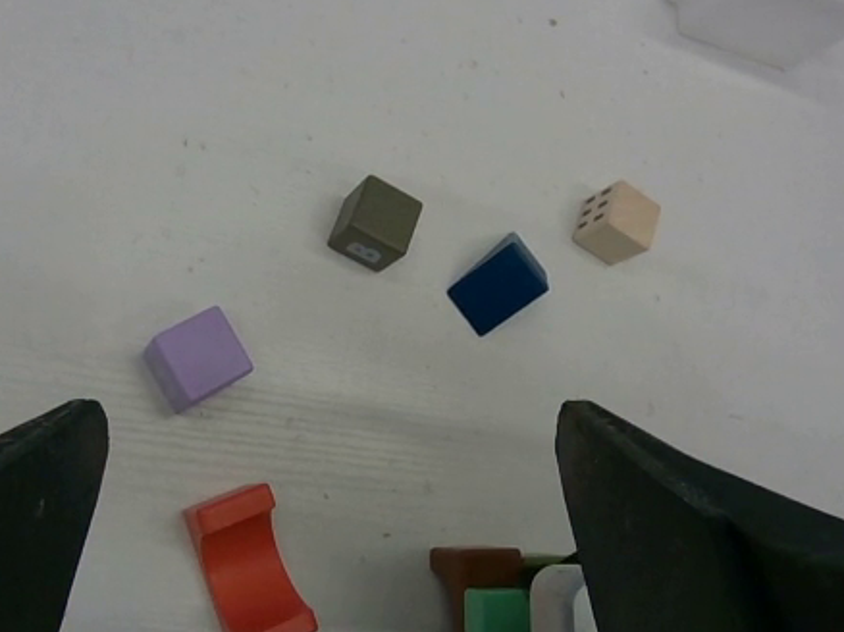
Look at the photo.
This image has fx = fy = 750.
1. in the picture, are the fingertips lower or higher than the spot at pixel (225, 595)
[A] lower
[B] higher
B
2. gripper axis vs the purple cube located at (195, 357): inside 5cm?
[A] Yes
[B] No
B
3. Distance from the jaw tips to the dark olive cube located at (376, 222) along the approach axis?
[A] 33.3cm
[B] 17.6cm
B
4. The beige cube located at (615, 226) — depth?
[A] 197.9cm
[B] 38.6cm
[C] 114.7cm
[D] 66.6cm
B
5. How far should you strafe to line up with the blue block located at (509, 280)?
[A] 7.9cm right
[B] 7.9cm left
A
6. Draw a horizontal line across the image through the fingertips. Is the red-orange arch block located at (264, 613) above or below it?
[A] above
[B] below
B
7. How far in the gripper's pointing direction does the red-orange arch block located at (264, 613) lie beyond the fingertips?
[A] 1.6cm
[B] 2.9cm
B
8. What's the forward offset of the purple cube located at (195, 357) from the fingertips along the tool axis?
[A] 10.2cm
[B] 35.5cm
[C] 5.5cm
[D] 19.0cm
A
